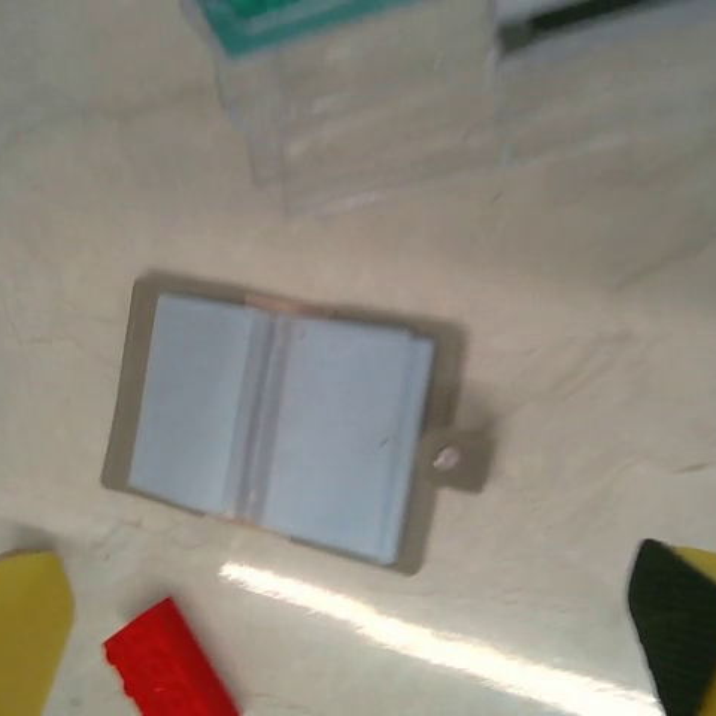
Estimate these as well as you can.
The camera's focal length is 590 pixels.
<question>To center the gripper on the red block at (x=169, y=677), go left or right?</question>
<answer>left</answer>
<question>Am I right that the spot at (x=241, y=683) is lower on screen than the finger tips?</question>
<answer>yes</answer>
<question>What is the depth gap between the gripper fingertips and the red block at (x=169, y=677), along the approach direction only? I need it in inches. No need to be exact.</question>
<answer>4</answer>
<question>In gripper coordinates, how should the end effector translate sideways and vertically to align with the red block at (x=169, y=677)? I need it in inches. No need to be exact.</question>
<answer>left: 3; down: 7</answer>
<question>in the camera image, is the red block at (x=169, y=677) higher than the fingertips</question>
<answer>no</answer>
